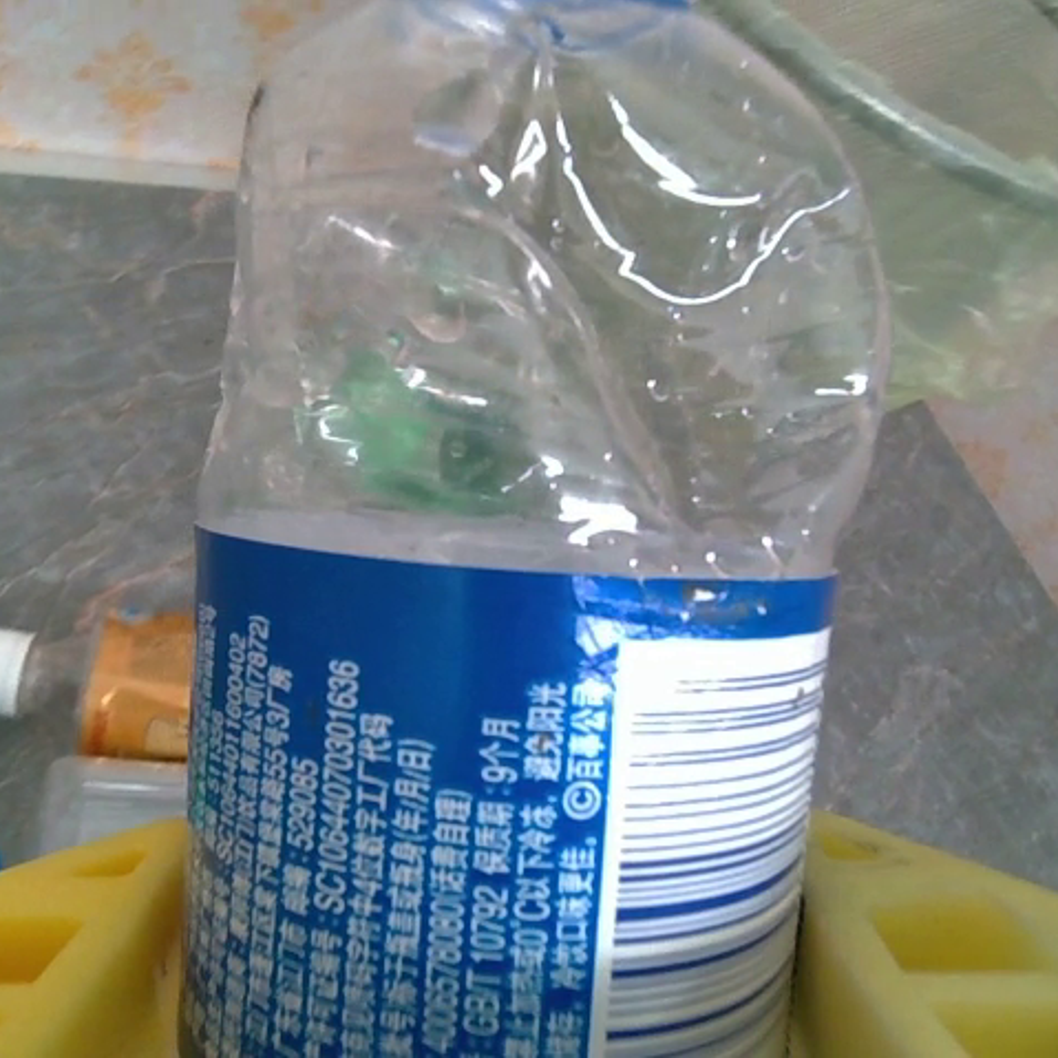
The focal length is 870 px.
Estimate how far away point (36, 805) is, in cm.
32.7
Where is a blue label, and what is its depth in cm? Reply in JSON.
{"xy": [500, 802], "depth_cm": 5.7}
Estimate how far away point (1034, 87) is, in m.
0.39
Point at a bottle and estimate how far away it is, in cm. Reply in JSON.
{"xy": [540, 449], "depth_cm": 6.8}
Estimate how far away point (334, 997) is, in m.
0.06
